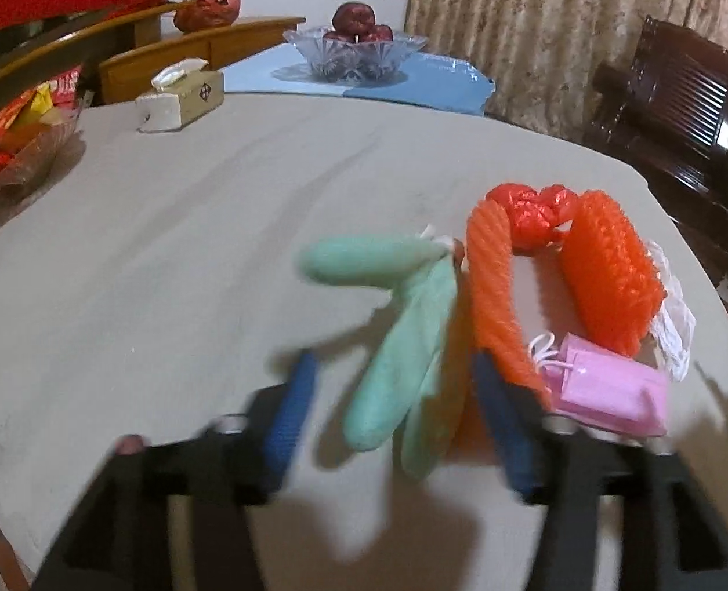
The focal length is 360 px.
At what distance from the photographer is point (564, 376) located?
0.535 ft

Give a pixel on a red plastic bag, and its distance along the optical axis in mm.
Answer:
[533, 215], 232 mm

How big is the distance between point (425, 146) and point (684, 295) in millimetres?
317

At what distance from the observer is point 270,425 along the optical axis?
81 millimetres

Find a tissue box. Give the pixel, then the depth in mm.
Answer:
(182, 102), 373 mm

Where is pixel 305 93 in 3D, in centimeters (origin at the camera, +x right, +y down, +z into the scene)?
(-9.8, -31.4, 49.2)

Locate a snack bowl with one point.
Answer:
(5, 152)

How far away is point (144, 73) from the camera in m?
0.80

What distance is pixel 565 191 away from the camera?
0.803 feet

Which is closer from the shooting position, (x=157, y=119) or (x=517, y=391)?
(x=517, y=391)

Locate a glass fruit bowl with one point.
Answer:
[356,50]

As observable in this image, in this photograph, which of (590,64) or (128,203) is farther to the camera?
(590,64)

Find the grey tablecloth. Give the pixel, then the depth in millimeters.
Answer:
(133, 267), 221 millimeters

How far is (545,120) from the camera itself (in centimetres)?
178.1

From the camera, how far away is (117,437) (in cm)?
14.1

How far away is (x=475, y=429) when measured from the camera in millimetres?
159

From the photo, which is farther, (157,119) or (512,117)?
(512,117)

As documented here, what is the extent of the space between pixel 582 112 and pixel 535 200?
2.02 m

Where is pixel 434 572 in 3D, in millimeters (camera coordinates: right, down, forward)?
(26, 116, 112)

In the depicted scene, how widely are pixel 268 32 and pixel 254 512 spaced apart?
57.19 inches

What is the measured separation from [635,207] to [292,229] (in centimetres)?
38.9

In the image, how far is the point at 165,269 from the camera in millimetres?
222
